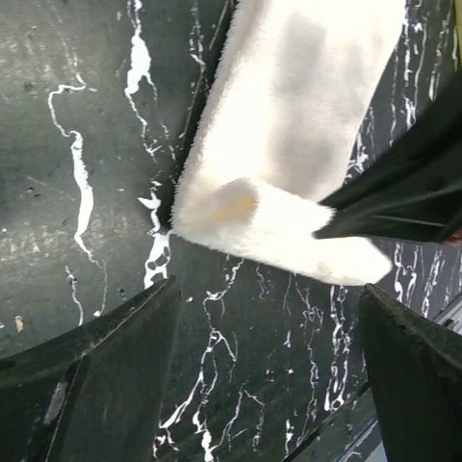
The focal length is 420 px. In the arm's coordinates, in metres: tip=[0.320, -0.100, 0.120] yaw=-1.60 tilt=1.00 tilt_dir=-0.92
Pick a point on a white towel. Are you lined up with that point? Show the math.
White towel: pixel (308, 47)
Going straight down, the gripper lands at: (113, 231)
Gap right in the picture ≈ 0.135 m
Gap up in the picture ≈ 0.095 m
Picture right, in the arm's axes = (cos(yaw), sin(yaw)) = (cos(-1.60), sin(-1.60)) = (-0.029, -1.000)
Picture up, in the arm's axes = (-sin(yaw), cos(yaw)) = (1.000, -0.029)
Move = gap right × picture right + gap up × picture up = 0.135 × (-0.029, -1.000) + 0.095 × (1.000, -0.029) = (0.091, -0.138) m
Goal = tip + move = (0.320, -0.100) + (0.091, -0.138) = (0.411, -0.238) m
Distance to move = √(0.091² + (-0.138)²) = 0.165 m
Lined up (within 0.02 m)? 0.165 ≥ 0.02, so no
